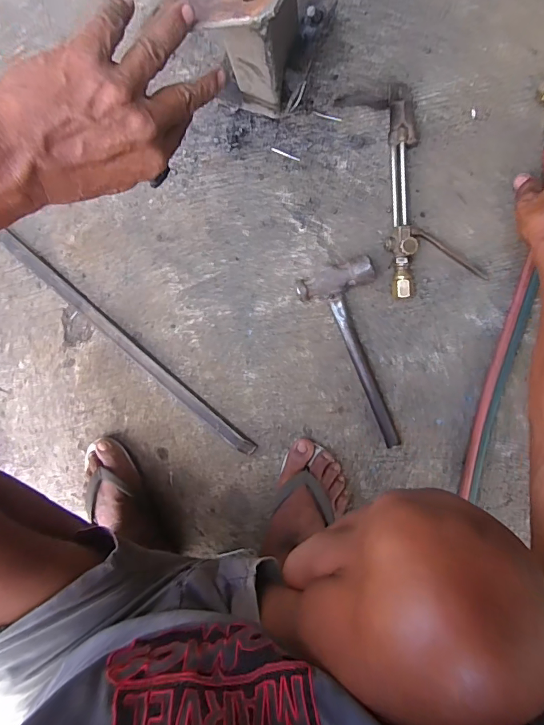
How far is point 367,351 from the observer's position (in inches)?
22.51

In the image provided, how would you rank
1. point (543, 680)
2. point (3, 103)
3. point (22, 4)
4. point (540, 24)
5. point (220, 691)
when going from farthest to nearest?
point (22, 4) > point (540, 24) > point (220, 691) > point (3, 103) > point (543, 680)

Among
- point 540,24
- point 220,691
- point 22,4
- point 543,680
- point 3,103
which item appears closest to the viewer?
point 543,680

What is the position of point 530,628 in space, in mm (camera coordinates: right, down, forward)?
(122, 126, 191)

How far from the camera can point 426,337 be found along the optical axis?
0.560 meters

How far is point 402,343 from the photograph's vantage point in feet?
1.857

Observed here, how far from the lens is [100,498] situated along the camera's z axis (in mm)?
605

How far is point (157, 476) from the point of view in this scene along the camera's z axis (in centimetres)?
63.6

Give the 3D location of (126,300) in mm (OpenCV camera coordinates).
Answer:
(-222, -95, 615)

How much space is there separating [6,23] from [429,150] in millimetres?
651

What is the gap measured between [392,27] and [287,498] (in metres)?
0.641

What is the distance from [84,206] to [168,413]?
0.334m

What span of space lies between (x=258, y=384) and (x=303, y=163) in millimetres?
317

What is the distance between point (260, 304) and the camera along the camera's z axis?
586mm

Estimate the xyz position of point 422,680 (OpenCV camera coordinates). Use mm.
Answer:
(72, 153, 194)

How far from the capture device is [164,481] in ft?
2.092

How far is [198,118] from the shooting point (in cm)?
56.0

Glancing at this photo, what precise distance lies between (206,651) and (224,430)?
35.1 cm

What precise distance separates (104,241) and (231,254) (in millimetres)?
198

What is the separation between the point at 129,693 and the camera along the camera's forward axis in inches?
8.98

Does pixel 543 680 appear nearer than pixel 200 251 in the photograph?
Yes

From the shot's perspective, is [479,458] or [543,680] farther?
[479,458]

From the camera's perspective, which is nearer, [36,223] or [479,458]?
[479,458]
